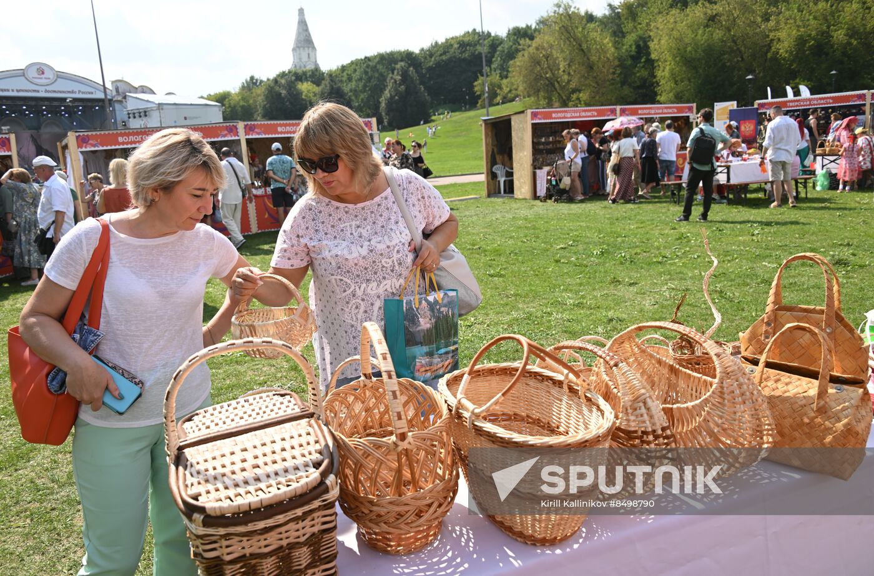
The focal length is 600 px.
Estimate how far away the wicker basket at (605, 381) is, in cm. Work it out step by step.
Opposite edges: (579, 339), (650, 447)
Real size ≈ 32.9 cm
Size in the image = √((650 - 579)² + (447 - 339)²) = 129 px
Distance from the camera = focal length · real size / size in the image = 600 · 32.9 / 129 = 153.0 cm
